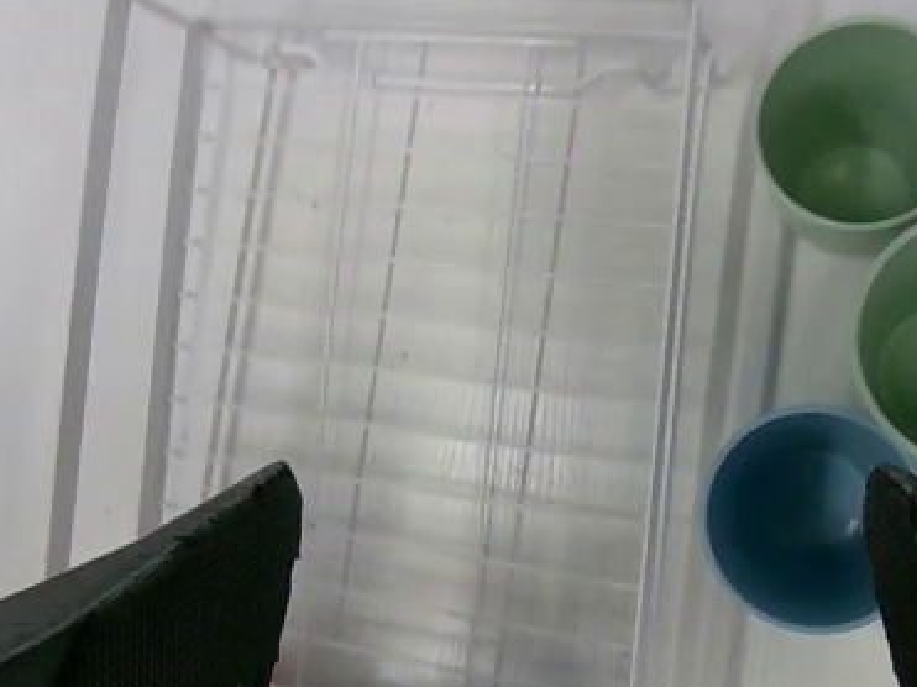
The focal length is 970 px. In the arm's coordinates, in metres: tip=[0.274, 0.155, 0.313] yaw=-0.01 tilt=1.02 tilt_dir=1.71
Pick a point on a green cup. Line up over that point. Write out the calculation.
Green cup: at (866, 109)
Where the gripper would land: (723, 483)
Offset right in the picture ≈ 0.059 m
Offset up in the picture ≈ 0.153 m
Picture right, in the arm's axes = (cos(yaw), sin(yaw)) = (cos(-0.01), sin(-0.01)) = (1.000, -0.010)
Picture up, in the arm's axes = (-sin(yaw), cos(yaw)) = (0.010, 1.000)
Move = offset right × picture right + offset up × picture up = 0.059 × (1.000, -0.010) + 0.153 × (0.010, 1.000) = (0.061, 0.152) m
Target = tip + move = (0.274, 0.155) + (0.061, 0.152) = (0.335, 0.307) m
Distance to move = √(0.061² + 0.152²) = 0.164 m
Lined up to begin with (within 0.02 m)? 0.164 ≥ 0.02, so no
